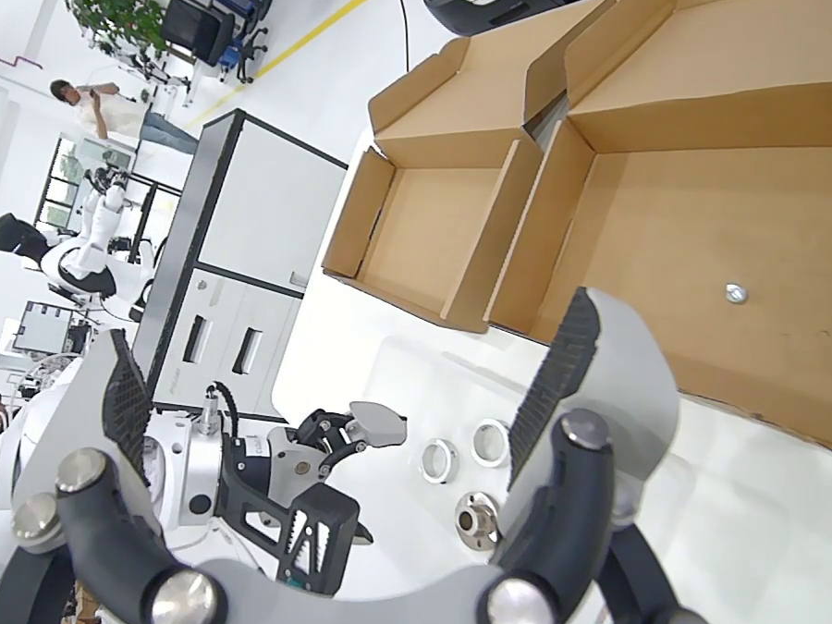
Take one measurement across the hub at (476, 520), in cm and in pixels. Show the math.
Physical size ≈ 5.7 cm
Edges: (475, 551), (478, 491)
Apparent size = √((478 - 475)² + (551 - 491)²) = 60 px
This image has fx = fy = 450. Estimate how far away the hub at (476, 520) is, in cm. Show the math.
Depth = focal length × physical size / apparent size = 450 × 5.7 / 60 = 42.8 cm
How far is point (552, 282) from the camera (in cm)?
45.2
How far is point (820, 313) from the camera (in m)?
0.28
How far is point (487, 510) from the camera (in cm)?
44.0
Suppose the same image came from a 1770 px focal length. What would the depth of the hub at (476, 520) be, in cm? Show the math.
Depth = focal length × physical size / apparent size = 1770 × 5.7 / 60 = 168.2 cm
